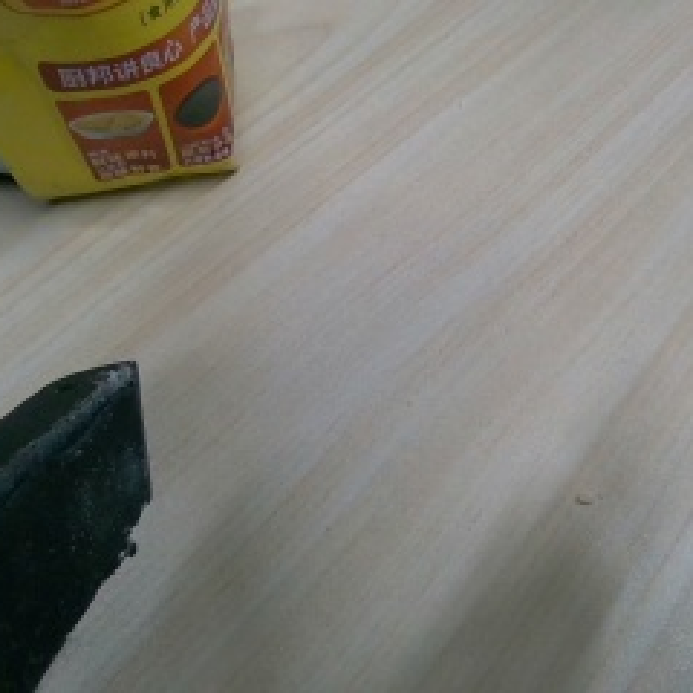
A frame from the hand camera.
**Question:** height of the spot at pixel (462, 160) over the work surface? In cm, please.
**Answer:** Its height is 0.0 cm.

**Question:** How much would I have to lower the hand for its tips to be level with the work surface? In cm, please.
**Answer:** The drop is 1.5 cm.

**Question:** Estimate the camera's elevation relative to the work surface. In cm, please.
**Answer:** It's 11.7 cm up.

